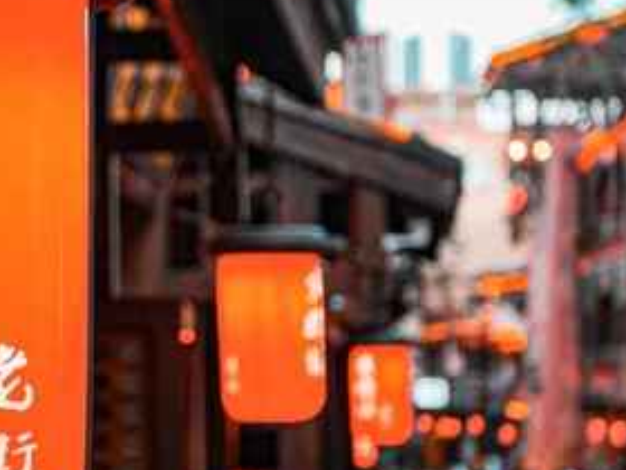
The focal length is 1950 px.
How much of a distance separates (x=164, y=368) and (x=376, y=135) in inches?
438

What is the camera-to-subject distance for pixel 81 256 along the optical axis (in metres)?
3.30

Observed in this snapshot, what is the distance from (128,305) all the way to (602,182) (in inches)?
2293

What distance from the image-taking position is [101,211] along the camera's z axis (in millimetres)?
9661

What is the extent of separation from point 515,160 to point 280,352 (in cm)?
2044

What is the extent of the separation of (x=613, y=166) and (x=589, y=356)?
21.7ft

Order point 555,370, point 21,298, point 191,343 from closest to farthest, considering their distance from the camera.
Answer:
point 21,298
point 191,343
point 555,370

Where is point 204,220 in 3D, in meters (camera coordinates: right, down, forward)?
(-0.98, -0.13, 17.65)

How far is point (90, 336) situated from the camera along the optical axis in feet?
11.2

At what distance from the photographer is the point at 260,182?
2039 cm

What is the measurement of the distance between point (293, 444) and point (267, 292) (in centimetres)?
634

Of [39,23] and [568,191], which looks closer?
[39,23]

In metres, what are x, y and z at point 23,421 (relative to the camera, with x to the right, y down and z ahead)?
(-0.47, 0.30, 3.14)

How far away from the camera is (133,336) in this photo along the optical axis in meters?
8.60

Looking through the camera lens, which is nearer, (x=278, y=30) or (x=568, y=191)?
(x=278, y=30)

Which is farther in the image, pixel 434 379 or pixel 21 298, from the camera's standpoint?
pixel 434 379

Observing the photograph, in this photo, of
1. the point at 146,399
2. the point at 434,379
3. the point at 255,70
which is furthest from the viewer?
the point at 434,379

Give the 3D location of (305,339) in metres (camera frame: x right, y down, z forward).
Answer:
(-0.05, 0.67, 12.51)

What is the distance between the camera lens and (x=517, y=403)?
69.1 metres

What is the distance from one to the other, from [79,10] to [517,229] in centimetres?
4575

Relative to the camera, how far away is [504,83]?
2208 inches

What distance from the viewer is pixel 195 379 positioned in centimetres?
1901

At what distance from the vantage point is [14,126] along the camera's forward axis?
3199mm
